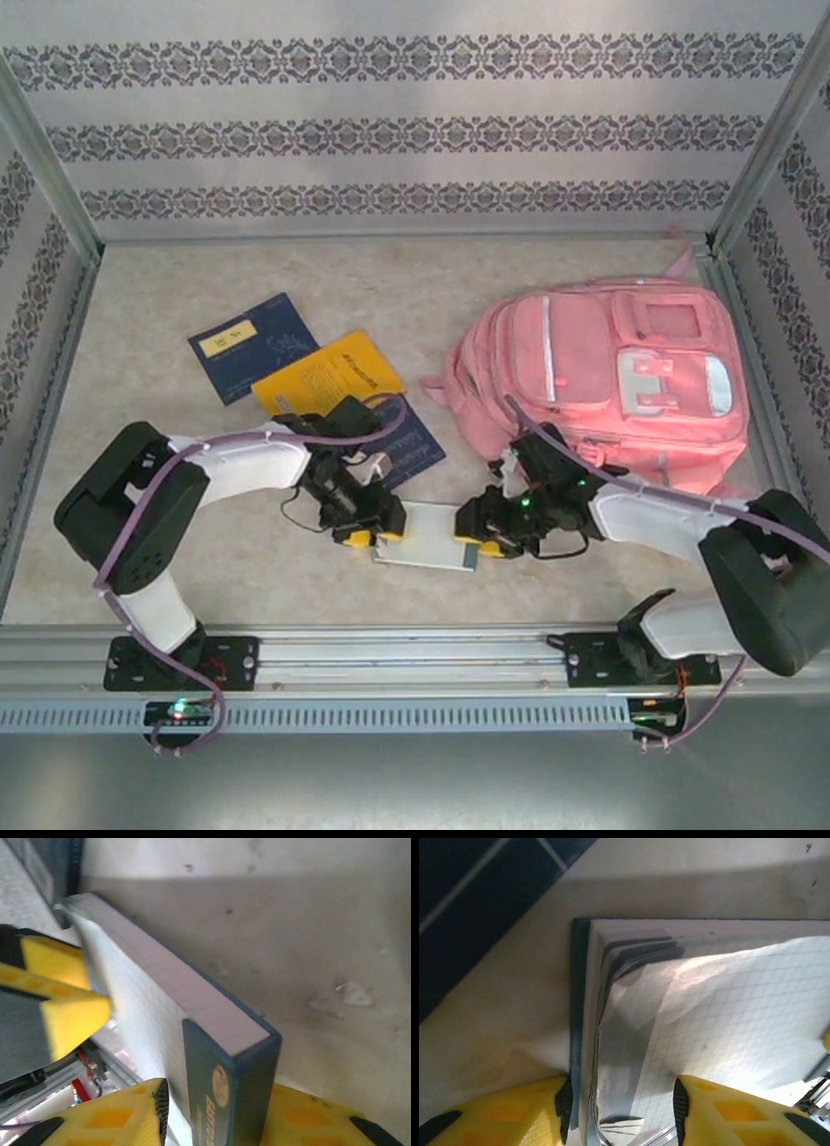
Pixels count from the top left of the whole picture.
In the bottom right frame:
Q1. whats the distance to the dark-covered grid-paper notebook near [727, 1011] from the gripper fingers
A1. 46 millimetres

